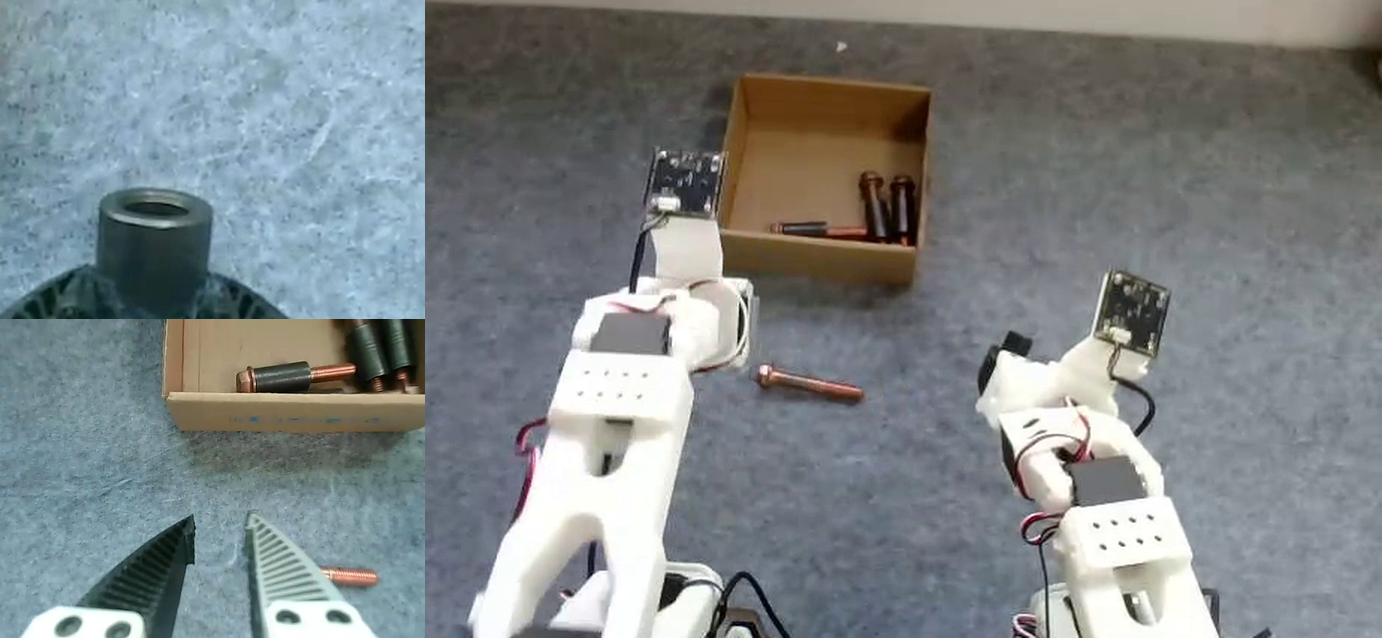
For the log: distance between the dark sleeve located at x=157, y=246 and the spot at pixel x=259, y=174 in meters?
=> around 0.073 meters
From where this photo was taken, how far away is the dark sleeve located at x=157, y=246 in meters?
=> around 0.107 meters
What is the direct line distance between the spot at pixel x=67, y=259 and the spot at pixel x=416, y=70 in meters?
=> around 0.100 meters
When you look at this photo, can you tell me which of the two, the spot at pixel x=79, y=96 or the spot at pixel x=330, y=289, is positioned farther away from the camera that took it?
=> the spot at pixel x=79, y=96
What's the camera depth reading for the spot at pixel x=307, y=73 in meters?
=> around 0.180 meters
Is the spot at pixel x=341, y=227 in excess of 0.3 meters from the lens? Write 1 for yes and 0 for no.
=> 0
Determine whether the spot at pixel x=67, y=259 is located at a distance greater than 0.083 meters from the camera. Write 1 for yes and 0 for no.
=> 1
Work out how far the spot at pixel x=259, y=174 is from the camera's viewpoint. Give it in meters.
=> around 0.177 meters
